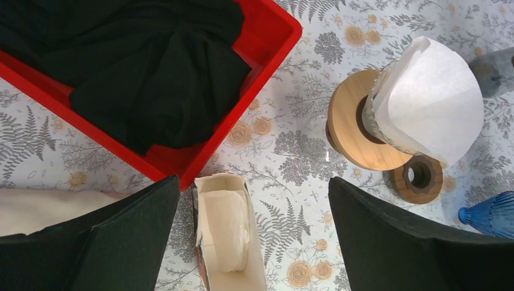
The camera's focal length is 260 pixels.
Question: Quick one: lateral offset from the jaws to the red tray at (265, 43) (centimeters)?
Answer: 1.3 centimeters to the right.

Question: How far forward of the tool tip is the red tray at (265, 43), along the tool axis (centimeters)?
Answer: 32.7 centimeters.

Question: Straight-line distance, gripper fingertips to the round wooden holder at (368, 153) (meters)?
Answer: 0.191 meters.

